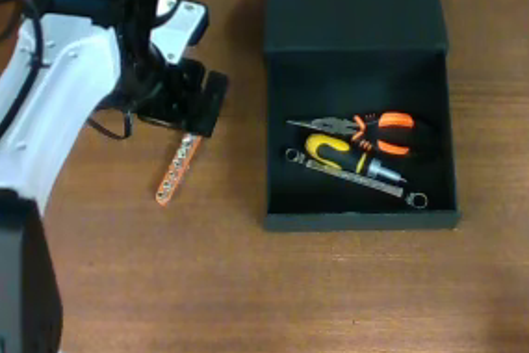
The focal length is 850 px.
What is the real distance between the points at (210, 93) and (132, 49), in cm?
16.8
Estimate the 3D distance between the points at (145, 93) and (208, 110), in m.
0.073
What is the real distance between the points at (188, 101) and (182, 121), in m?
0.020
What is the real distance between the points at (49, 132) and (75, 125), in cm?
4.5
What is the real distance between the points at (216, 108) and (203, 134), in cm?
2.7
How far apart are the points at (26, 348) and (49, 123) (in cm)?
13.4
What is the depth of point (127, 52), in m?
0.646
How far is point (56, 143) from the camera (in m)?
0.535
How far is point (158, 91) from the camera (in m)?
0.763
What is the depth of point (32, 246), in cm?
45.8
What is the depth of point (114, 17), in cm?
60.6
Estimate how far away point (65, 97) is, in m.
0.547
